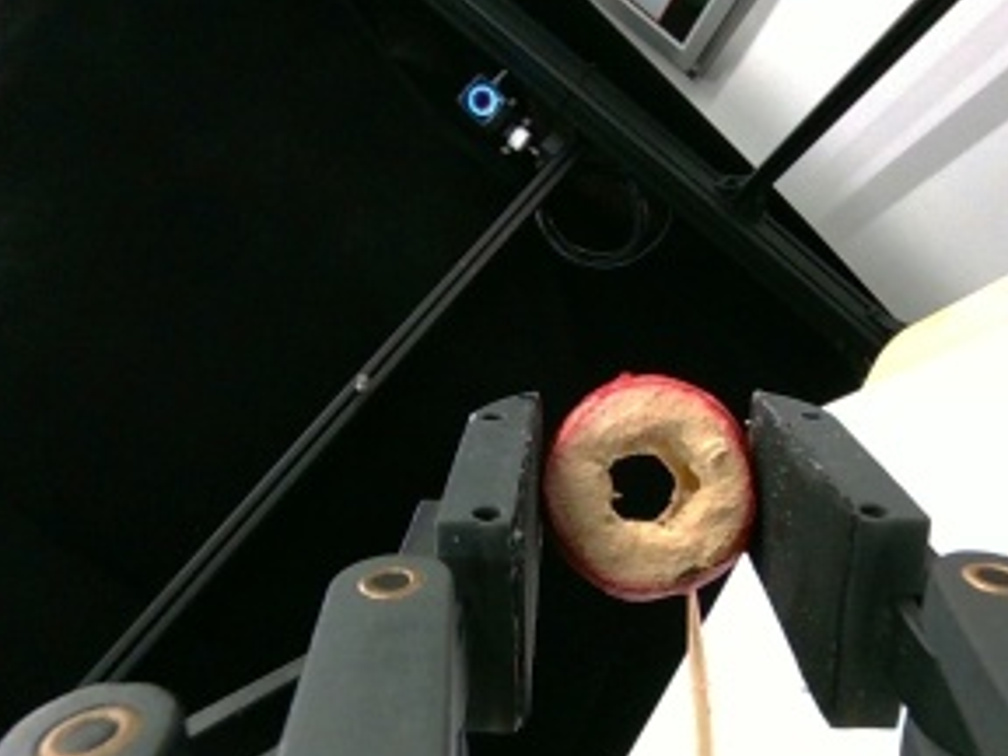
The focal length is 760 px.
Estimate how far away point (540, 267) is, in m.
1.425
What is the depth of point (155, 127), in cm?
122.2
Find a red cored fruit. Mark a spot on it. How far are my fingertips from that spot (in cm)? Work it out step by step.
Where the fingertips would meet: at (640, 453), depth: about 11.2 cm
Red cored fruit: at (649, 418), depth: about 10.6 cm
Ahead = object depth - fingertip depth = 10.6 - 11.2 = -0.6 cm
Right of the fingertips: about 0.1 cm
Down from the fingertips: about -0.5 cm
Distance = sqrt(ahead^2 + right^2 + down^2) = sqrt((-0.6)^2 + 0.1^2 + (-0.5)^2) = 0.8 cm
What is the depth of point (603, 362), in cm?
144.8
